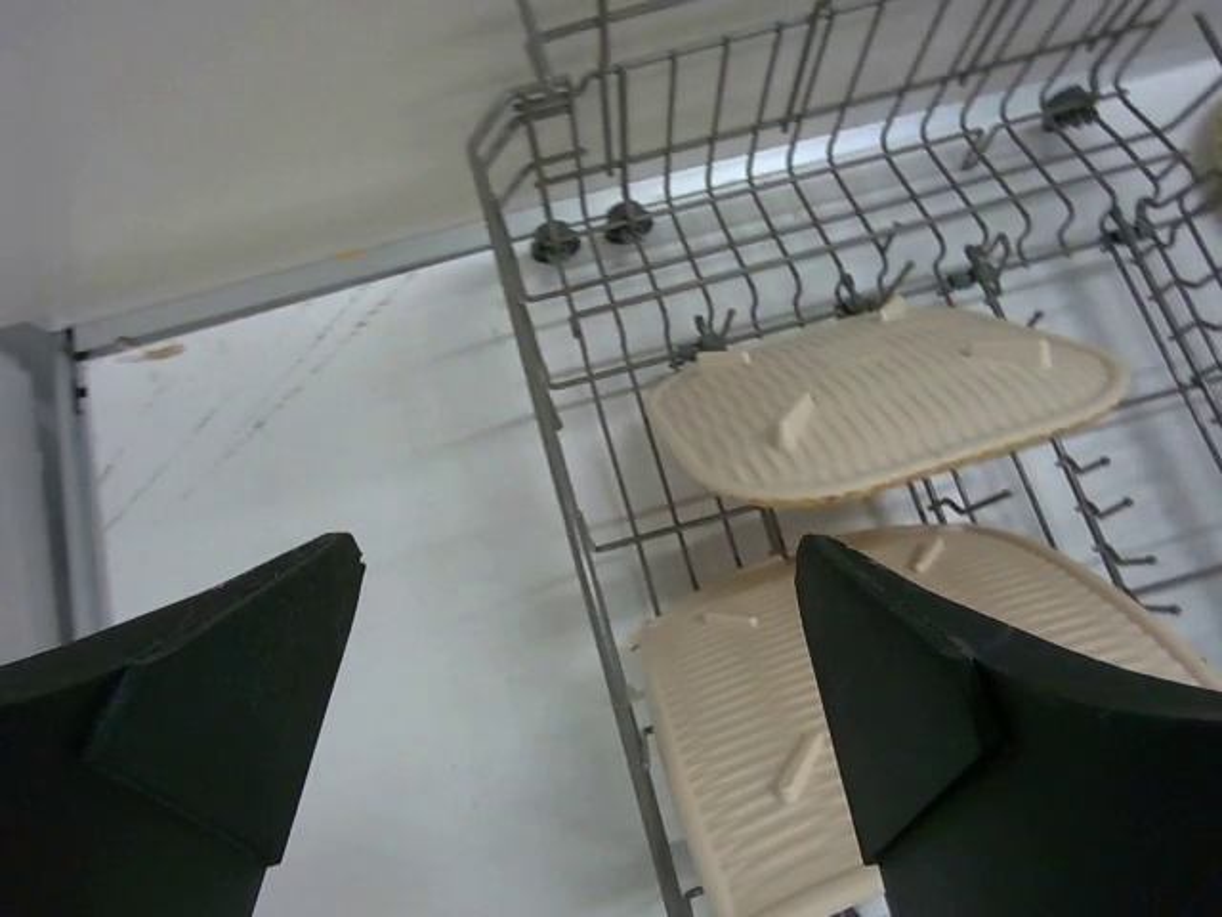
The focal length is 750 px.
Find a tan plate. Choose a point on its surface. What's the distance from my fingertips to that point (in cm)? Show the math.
Where the fingertips would meet: pixel (585, 550), depth: about 14.9 cm
Tan plate: pixel (846, 409), depth: about 32.1 cm
Ahead = object depth - fingertip depth = 32.1 - 14.9 = 17.2 cm
Right of the fingertips: about 10.5 cm
Down from the fingertips: about -4.2 cm
Distance = sqrt(ahead^2 + right^2 + down^2) = sqrt(17.2^2 + 10.5^2 + (-4.2)^2) = 20.6 cm
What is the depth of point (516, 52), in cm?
40.6
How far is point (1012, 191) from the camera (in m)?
0.514
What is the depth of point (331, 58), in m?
0.378
